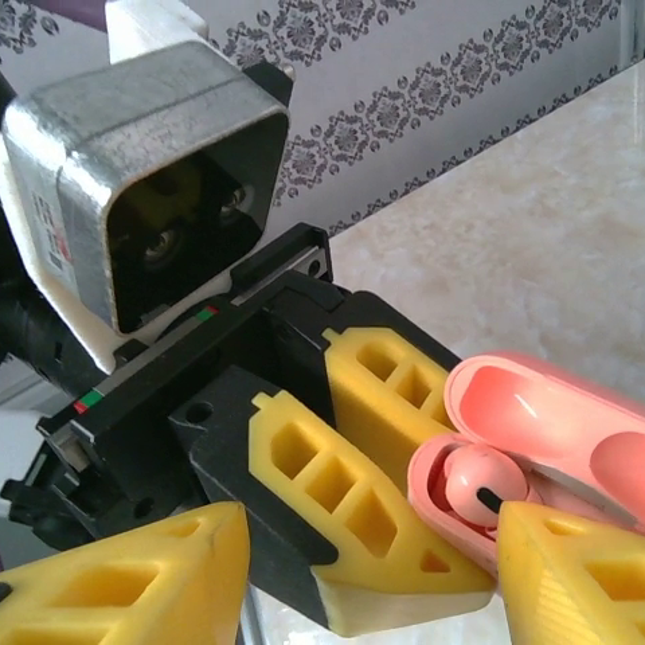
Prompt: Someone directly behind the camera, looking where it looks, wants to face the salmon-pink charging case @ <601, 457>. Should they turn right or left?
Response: right

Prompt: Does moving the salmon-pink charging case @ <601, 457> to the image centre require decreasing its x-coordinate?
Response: yes

